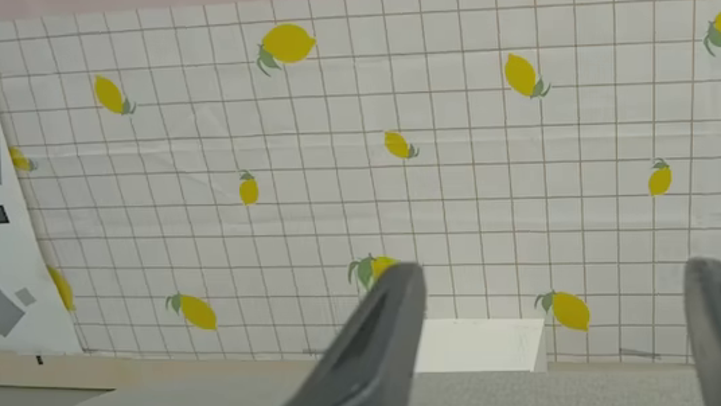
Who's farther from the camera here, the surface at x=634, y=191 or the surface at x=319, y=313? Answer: surface at x=319, y=313
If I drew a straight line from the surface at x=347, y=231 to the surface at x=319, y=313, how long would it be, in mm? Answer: 153
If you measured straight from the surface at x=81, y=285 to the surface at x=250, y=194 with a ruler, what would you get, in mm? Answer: 366
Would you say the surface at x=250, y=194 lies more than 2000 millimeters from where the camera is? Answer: no
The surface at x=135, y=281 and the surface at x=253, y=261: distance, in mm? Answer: 214
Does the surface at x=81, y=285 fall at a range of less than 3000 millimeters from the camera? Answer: yes
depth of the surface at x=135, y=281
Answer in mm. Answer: 1155
